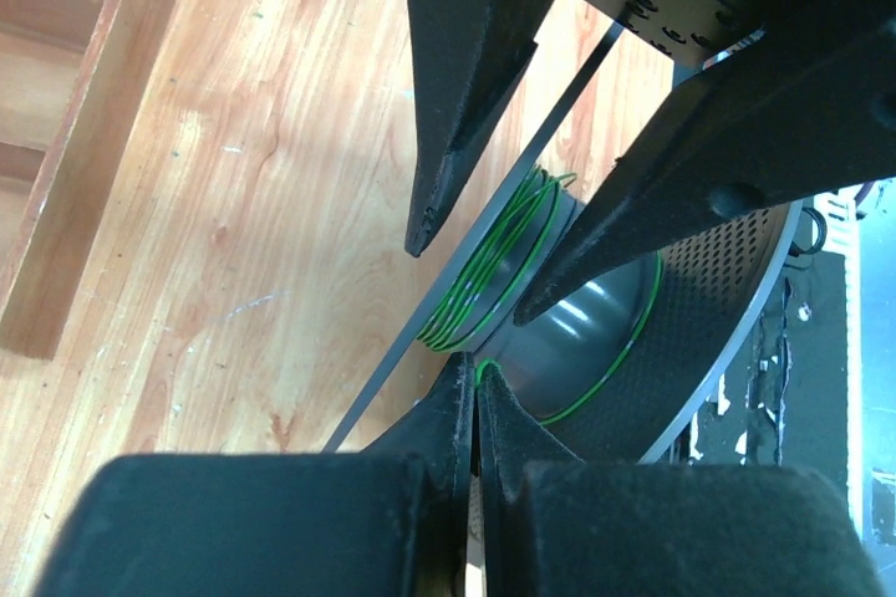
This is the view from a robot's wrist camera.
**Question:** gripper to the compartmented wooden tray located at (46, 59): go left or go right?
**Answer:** Left.

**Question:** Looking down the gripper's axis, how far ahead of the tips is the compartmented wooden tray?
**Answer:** About 19.8 cm.

